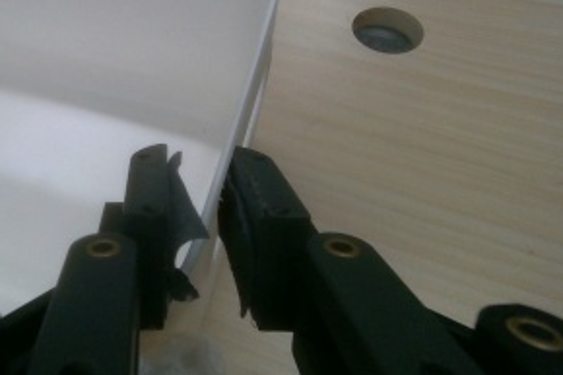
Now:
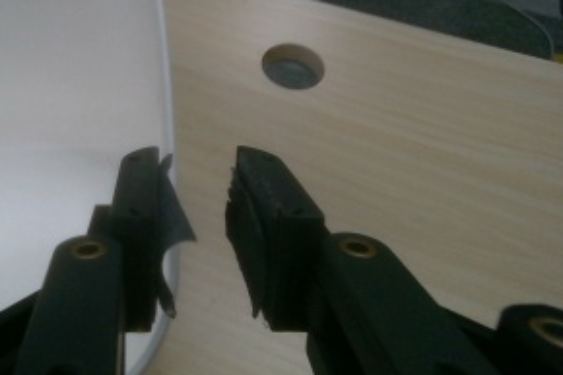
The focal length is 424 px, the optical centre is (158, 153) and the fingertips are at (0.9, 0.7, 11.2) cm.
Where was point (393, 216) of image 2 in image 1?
[526, 180]
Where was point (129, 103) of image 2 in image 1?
[228, 70]
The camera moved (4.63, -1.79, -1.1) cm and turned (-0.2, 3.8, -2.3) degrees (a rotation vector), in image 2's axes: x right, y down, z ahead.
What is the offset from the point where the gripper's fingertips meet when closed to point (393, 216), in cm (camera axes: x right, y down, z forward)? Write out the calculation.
Match in image 1: (526, 180)
Lens distortion: small
Corrected for the turn = (526, 180) rotated by (0.2, -3.8, 2.3) degrees = (478, 191)
Disparity in x = 478 − 393 = 85 px
Pixels from centre = 478 − 158 = 320 px
Depth = (focal length × move right − pixels from centre × move ahead) ÷ disparity = (424 × 4.63 − 320 × (-1.1)) ÷ 85 = (1963.12 − (-352)) ÷ 85 = 2315.12 ÷ 85 = 27.2 cm
Right of the camera = (x − centre x) × depth ÷ focal length = (393 − 158) × 27.2 ÷ 424 = 15.1 cm
Down from the camera = (y − centre y) × depth ÷ focal length = (216 − 153) × 27.2 ÷ 424 = 4.0 cm
Offset = (right, down, depth) − fingertips = (15.1, 4.0, 27.2) − (0.9, 0.7, 11.2) = (14.2, 3.3, 16.0) cm
If I closed now, would that point be between the fingertips? no
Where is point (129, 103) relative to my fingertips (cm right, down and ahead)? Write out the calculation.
Match in image 1: (228, 70)
Lens distortion: small
Corrected for the turn = (228, 70) rotated by (0.2, -3.8, 2.3) degrees = (203, 72)
Disparity in x = 203 − 129 = 74 px
Pixels from centre = 203 − 158 = 45 px
Depth = (focal length × move right − pixels from centre × move ahead) ÷ disparity = (424 × 4.63 − 45 × (-1.1)) ÷ 74 = (1963.12 − (-49.5)) ÷ 74 = 2012.62 ÷ 74 = 27.2 cm
Right of the camera = (x − centre x) × depth ÷ focal length = (129 − 158) × 27.2 ÷ 424 = -1.9 cm
Down from the camera = (y − centre y) × depth ÷ focal length = (103 − 153) × 27.2 ÷ 424 = -3.2 cm
Offset = (right, down, depth) − fingertips = (-1.9, -3.2, 27.2) − (0.9, 0.7, 11.2) = (-2.8, -3.9, 16.0) cm
If I closed now, would that point be between the fingertips? no
